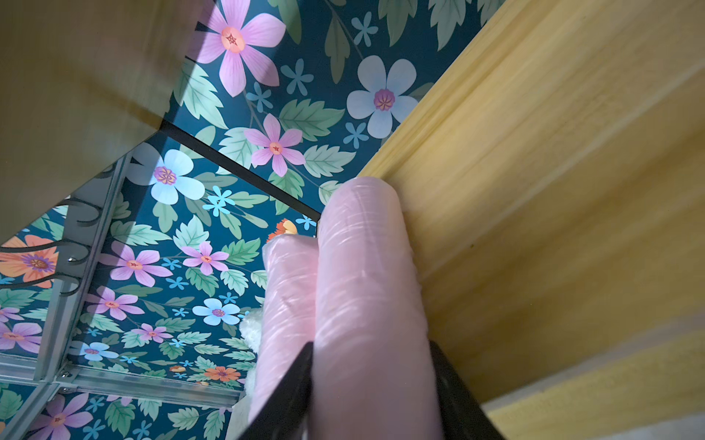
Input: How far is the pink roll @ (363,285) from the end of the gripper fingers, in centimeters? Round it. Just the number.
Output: 3
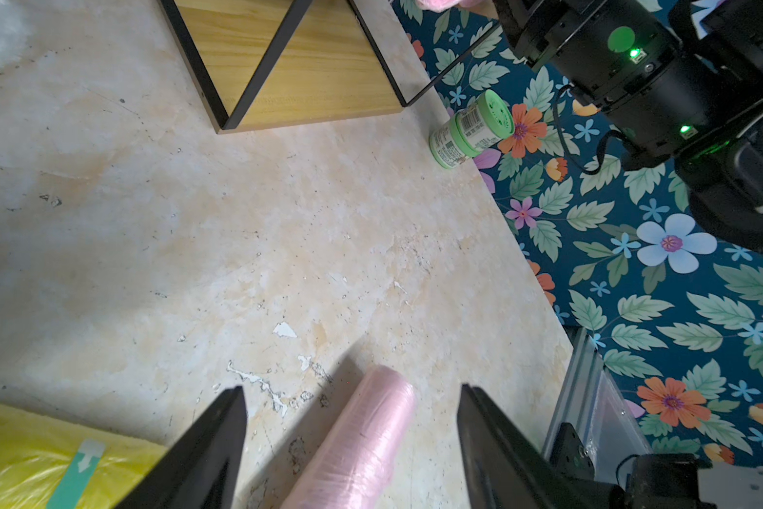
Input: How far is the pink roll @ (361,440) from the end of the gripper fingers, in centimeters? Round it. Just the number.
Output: 17
